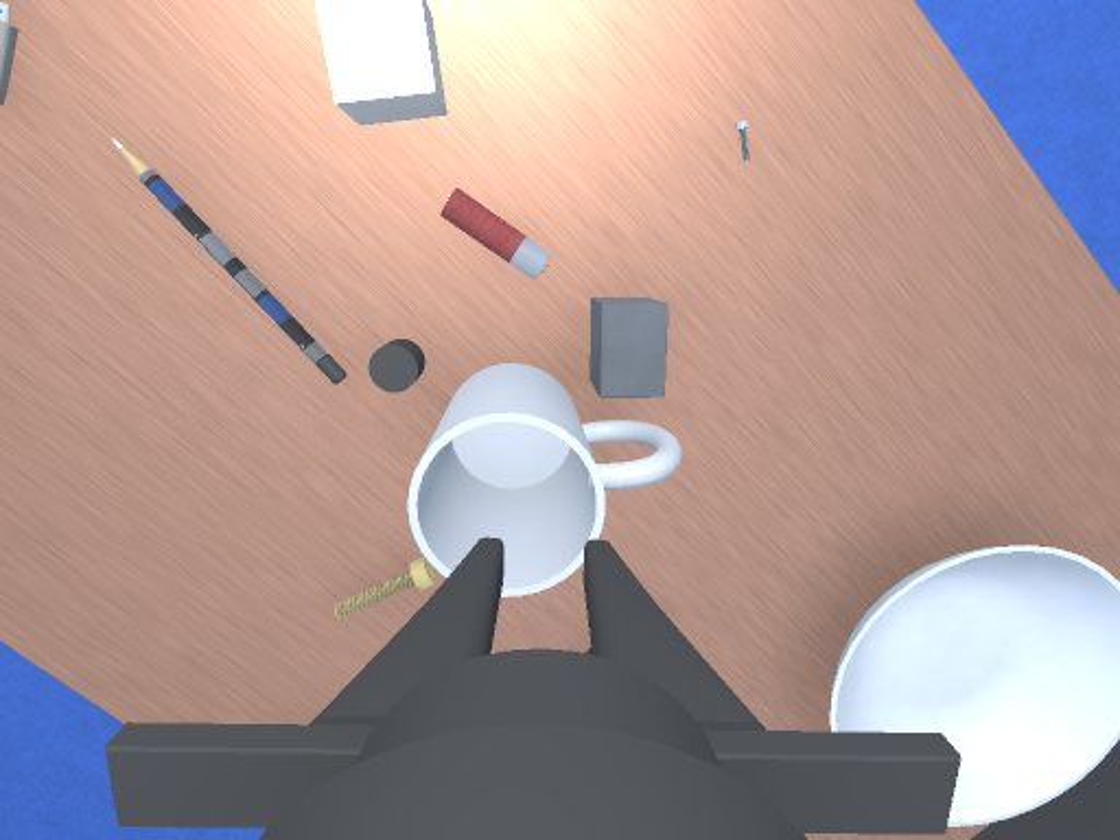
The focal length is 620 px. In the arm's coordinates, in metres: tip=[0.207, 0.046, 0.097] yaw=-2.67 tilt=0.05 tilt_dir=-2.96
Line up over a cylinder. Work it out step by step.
Cylinder: pixel (397, 366)
Spot straight below the gripper: (534, 431)
Error right in the image ≈ -0.061 m
Error up in the image ≈ 0.034 m
Image right, in the arm's axes = (cos(yaw), sin(yaw)) = (cos(-2.67), sin(-2.67)) = (-0.891, -0.454)
Image up, in the arm's axes = (-sin(yaw), cos(yaw)) = (0.454, -0.891)
Move = error right × image right + error up × image up = -0.061 × (-0.891, -0.454) + 0.034 × (0.454, -0.891) = (0.070, -0.003) m
Goal = tip + move = (0.207, 0.046) + (0.070, -0.003) = (0.277, 0.043) m
Distance to move = √(0.070² + (-0.003)²) = 0.070 m
Lined up to begin with (within 0.02 m)? 0.070 ≥ 0.02, so no
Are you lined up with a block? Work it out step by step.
Block: pixel (628, 346)
Spot straight below the gripper: (534, 431)
Error right in the image ≈ 0.038 m
Error up in the image ≈ 0.048 m
Image right, in the arm's axes = (cos(yaw), sin(yaw)) = (cos(-2.67), sin(-2.67)) = (-0.891, -0.454)
Image up, in the arm's axes = (-sin(yaw), cos(yaw)) = (0.454, -0.891)
Move = error right × image right + error up × image up = 0.038 × (-0.891, -0.454) + 0.048 × (0.454, -0.891) = (-0.012, -0.060) m
Goal = tip + move = (0.207, 0.046) + (-0.012, -0.060) = (0.195, -0.014) m
Distance to move = √((-0.012)² + (-0.060)²) = 0.061 m
Lined up (within 0.02 m)? 0.061 ≥ 0.02, so no
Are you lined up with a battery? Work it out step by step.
Battery: pixel (495, 235)
Spot straight below the gripper: (534, 431)
Error right in the image ≈ -0.019 m
Error up in the image ≈ 0.092 m
Image right, in the arm's axes = (cos(yaw), sin(yaw)) = (cos(-2.67), sin(-2.67)) = (-0.891, -0.454)
Image up, in the arm's axes = (-sin(yaw), cos(yaw)) = (0.454, -0.891)
Move = error right × image right + error up × image up = -0.019 × (-0.891, -0.454) + 0.092 × (0.454, -0.891) = (0.059, -0.073) m
Goal = tip + move = (0.207, 0.046) + (0.059, -0.073) = (0.266, -0.027) m
Distance to move = √(0.059² + (-0.073)²) = 0.094 m
Lined up (within 0.02 m)? 0.094 ≥ 0.02, so no
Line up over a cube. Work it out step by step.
Cube: pixel (381, 60)
Spot straight below the gripper: (534, 431)
Error right in the image ≈ -0.061 m
Error up in the image ≈ 0.152 m
Image right, in the arm's axes = (cos(yaw), sin(yaw)) = (cos(-2.67), sin(-2.67)) = (-0.891, -0.454)
Image up, in the arm's axes = (-sin(yaw), cos(yaw)) = (0.454, -0.891)
Move = error right × image right + error up × image up = -0.061 × (-0.891, -0.454) + 0.152 × (0.454, -0.891) = (0.123, -0.108) m
Goal = tip + move = (0.207, 0.046) + (0.123, -0.108) = (0.330, -0.062) m
Distance to move = √(0.123² + (-0.108)²) = 0.164 m
Lined up to begin with (within 0.02 m)? 0.164 ≥ 0.02, so no
